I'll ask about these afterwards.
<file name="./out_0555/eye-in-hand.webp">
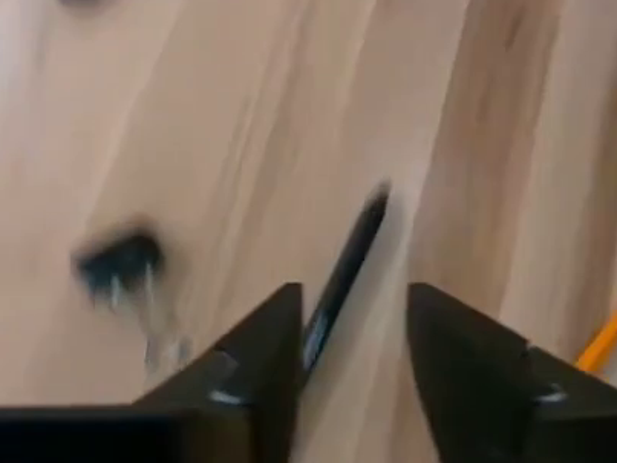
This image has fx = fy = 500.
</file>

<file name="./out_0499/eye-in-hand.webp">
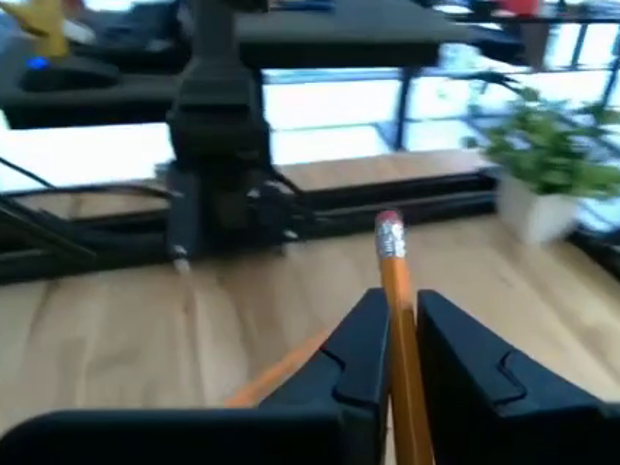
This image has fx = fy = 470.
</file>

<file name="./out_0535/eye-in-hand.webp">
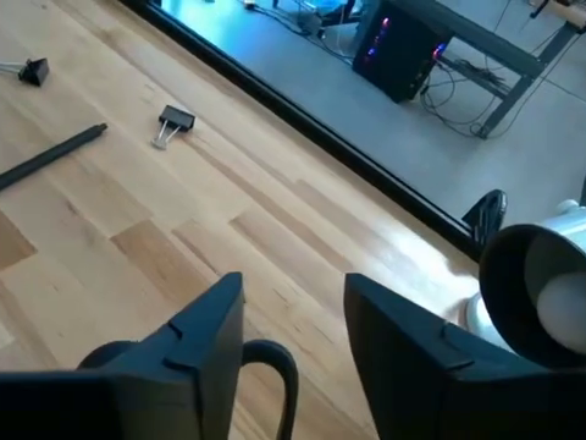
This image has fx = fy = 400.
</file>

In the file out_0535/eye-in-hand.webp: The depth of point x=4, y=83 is 36.8 cm.
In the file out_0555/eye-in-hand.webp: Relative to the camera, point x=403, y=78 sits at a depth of 22.6 cm.
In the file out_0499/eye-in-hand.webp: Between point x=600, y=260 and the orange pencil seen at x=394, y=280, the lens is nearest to the orange pencil seen at x=394, y=280.
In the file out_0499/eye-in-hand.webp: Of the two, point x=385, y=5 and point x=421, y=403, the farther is point x=385, y=5.
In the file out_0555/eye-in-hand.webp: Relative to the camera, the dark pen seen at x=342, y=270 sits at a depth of 20.5 cm.
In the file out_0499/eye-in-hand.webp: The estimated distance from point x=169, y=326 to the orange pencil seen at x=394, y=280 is 35.0 cm.
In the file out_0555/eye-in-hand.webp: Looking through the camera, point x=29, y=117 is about 22.2 cm away.
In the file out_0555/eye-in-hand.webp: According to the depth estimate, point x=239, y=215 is 21.2 cm from the camera.
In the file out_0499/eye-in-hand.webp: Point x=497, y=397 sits 5.8 cm from the camera.
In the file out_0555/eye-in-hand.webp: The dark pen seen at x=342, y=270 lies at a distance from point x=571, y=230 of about 10.1 cm.
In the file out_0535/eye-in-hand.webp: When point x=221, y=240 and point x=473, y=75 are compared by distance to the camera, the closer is point x=221, y=240.
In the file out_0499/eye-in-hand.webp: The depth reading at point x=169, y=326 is 41.6 cm.
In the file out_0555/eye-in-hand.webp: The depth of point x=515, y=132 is 22.0 cm.
